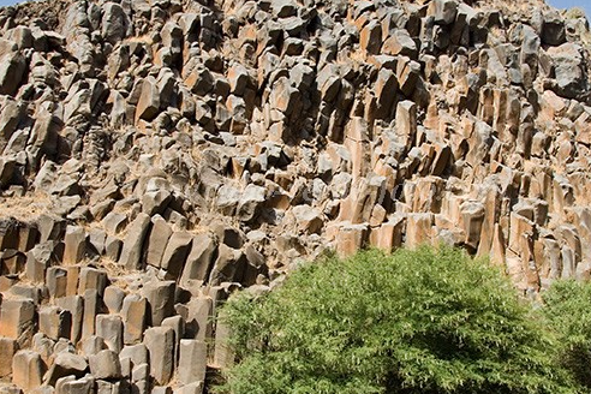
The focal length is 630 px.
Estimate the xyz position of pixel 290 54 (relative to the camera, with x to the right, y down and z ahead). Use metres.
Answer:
(-0.30, -8.38, 37.27)

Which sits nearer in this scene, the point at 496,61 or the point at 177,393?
the point at 177,393

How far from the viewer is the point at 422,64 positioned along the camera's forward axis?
3863 cm

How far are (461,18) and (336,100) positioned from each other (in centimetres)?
1095

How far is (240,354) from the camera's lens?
2311 centimetres

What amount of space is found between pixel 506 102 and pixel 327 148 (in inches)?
470

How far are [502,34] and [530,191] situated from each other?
1281 centimetres

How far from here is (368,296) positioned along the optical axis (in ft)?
70.4

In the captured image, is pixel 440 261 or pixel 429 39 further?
pixel 429 39

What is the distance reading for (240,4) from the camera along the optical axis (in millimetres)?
40249

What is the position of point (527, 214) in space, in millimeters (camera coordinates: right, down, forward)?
(12386, 927, 33373)

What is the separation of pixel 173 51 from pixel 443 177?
1674 cm

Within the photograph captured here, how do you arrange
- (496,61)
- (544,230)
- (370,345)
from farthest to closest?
(496,61), (544,230), (370,345)

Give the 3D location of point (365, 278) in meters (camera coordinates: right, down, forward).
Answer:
(2.48, 2.86, 22.28)

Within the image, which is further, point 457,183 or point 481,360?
point 457,183

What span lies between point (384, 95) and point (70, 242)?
1949cm

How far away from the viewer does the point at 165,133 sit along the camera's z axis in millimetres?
32174

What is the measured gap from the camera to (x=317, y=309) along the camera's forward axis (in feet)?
71.0

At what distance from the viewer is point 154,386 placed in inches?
838

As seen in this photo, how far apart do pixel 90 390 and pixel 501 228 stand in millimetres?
21791

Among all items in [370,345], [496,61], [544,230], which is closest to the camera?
[370,345]

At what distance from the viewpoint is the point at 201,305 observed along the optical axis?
77.4 ft

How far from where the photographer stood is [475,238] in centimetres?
3157
